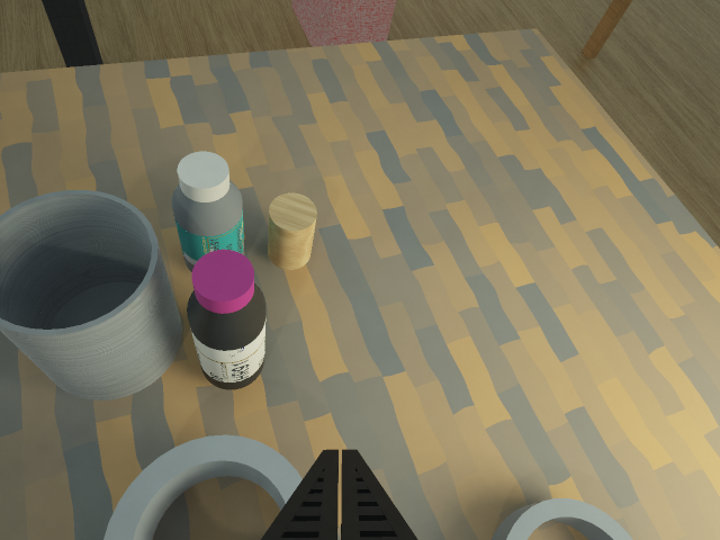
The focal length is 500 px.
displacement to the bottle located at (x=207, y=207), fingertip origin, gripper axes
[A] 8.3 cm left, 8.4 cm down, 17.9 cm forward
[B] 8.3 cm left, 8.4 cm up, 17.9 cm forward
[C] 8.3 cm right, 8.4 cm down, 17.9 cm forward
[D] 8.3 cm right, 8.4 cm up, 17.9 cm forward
B
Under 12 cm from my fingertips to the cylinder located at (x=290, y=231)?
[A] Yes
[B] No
B
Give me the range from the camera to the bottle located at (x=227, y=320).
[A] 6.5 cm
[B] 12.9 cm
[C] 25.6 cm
C
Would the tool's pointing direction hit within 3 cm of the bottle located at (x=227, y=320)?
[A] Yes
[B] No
B
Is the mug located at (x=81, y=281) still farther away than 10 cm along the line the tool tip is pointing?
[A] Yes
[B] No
A
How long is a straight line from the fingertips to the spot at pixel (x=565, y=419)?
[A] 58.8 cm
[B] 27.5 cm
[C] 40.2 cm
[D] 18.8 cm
B
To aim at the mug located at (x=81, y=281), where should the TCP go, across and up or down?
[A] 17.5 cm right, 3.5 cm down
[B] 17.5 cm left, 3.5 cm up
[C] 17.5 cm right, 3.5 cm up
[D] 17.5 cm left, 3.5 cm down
B
